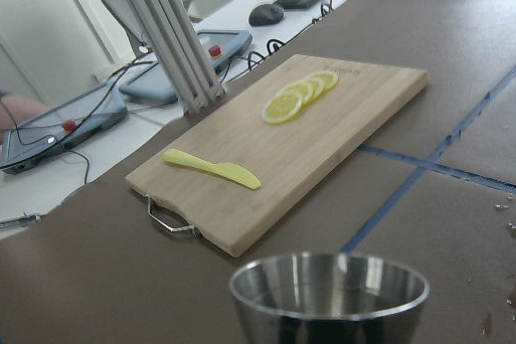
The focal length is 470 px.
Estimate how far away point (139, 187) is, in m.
0.57
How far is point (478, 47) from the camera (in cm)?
60.5
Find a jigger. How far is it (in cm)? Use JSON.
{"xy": [329, 321], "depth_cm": 15.1}
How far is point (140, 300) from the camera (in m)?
0.45
